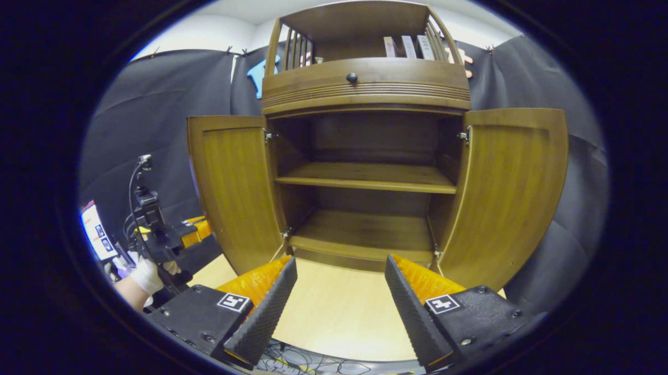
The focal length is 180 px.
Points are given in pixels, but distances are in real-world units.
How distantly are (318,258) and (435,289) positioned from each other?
26.61 inches

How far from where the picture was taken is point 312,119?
0.78m

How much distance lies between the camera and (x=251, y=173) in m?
0.46

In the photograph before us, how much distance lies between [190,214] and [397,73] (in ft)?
4.54

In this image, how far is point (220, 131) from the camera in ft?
1.10

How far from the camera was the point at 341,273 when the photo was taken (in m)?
0.59

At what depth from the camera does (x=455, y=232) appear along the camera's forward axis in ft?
1.25

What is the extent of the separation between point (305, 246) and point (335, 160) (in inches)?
18.09

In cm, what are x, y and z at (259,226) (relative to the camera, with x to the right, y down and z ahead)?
(-23.4, 13.7, 50.6)

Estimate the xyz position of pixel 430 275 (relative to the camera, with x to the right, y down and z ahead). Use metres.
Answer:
(0.066, 0.069, 0.096)

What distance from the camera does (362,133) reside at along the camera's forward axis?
75.3 cm

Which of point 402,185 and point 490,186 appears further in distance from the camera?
point 402,185

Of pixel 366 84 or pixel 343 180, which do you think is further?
pixel 343 180

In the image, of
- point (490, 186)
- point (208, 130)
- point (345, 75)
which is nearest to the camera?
point (490, 186)

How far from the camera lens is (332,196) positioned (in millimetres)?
919

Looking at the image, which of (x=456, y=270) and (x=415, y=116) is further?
(x=415, y=116)

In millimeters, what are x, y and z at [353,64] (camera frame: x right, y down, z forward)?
(46, -362, 350)

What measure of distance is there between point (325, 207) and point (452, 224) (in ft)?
2.20

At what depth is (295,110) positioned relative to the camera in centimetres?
44.4

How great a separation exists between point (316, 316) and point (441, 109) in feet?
2.38

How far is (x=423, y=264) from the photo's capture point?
0.52 metres

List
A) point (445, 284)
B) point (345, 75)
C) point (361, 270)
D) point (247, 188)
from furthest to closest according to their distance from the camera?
point (361, 270) → point (247, 188) → point (345, 75) → point (445, 284)

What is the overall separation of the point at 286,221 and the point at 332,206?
32.9cm
